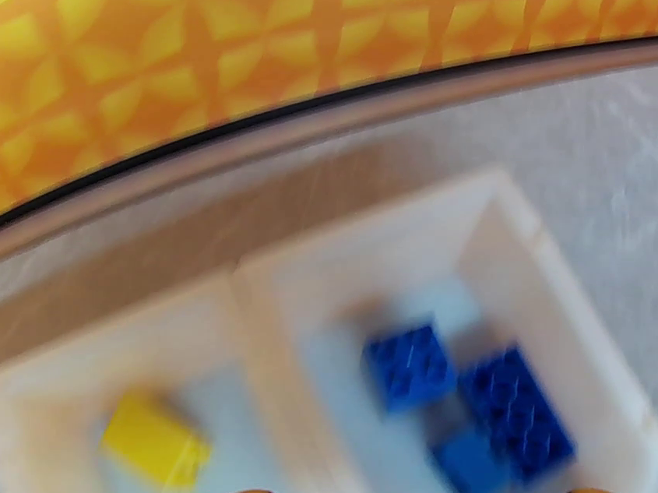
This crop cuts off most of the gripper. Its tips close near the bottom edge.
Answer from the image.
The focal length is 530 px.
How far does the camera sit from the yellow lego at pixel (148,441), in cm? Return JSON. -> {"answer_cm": 19.5}
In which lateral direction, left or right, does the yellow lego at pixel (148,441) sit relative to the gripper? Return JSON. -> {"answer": "left"}
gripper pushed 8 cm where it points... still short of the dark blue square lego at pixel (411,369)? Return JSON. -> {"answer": true}
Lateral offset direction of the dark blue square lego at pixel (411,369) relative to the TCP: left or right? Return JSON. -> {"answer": "right"}
